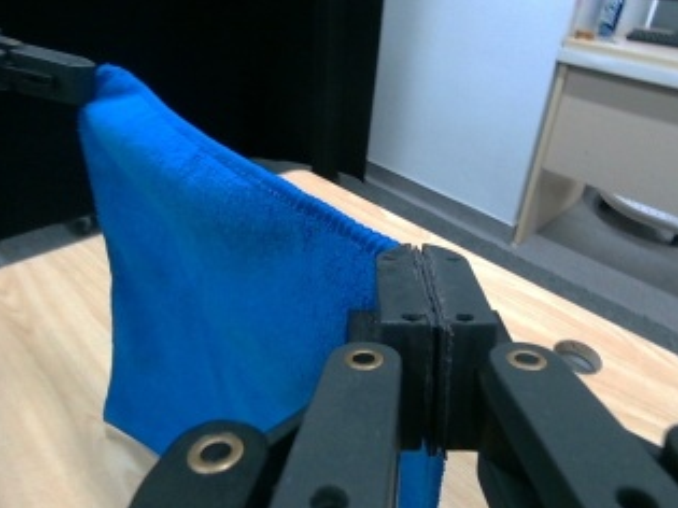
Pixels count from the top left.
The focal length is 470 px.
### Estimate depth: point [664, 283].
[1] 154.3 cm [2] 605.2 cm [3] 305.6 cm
1

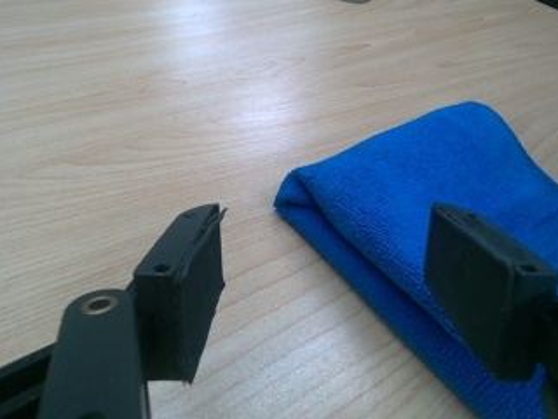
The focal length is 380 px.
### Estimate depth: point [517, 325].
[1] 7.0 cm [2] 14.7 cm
1

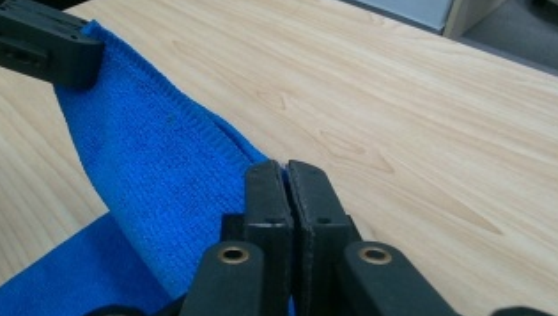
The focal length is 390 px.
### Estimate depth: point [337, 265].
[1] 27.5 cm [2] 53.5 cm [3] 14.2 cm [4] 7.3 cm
4

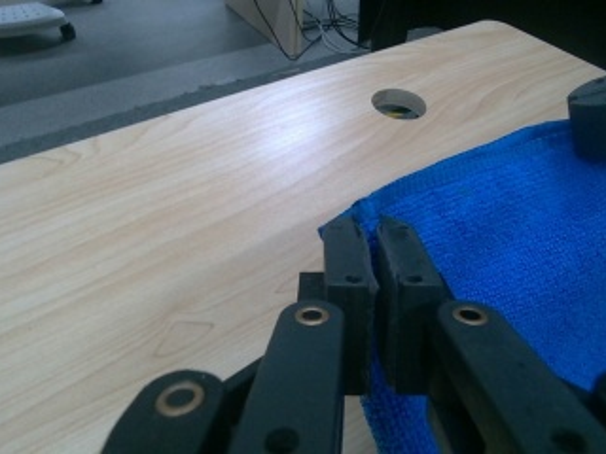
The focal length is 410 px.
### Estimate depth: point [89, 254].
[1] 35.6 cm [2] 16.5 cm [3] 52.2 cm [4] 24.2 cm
4

